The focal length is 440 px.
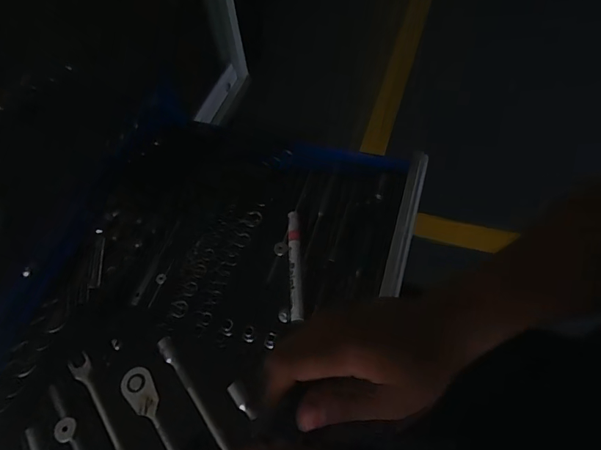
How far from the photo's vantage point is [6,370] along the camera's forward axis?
0.462 meters

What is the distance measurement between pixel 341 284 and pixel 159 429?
0.803ft

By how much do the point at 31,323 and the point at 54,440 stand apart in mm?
133

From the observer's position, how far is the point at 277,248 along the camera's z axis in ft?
1.768

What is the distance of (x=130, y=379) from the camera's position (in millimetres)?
464

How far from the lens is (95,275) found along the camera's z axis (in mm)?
528

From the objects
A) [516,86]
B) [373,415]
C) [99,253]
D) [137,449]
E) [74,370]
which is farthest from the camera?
[516,86]

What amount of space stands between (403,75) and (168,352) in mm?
1005

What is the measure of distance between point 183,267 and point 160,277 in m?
0.029

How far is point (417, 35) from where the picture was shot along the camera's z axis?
984 millimetres

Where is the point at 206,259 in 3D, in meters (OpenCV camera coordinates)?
(-0.115, 0.042, 0.534)

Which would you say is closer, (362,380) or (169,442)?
(362,380)

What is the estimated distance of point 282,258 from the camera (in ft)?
1.748

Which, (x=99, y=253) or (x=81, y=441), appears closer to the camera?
(x=81, y=441)

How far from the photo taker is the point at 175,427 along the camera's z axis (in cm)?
43.6

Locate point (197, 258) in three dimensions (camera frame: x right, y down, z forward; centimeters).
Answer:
(-12.6, 4.1, 53.8)

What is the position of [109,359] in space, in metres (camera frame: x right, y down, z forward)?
(-0.209, 0.148, 0.479)

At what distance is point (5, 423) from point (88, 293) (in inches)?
5.89

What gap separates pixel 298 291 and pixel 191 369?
0.140m

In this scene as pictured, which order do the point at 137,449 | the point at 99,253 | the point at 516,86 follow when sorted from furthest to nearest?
the point at 516,86
the point at 99,253
the point at 137,449

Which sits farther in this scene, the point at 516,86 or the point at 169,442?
the point at 516,86

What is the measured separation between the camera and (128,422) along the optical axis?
0.441 metres

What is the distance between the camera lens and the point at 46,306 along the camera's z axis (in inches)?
19.88
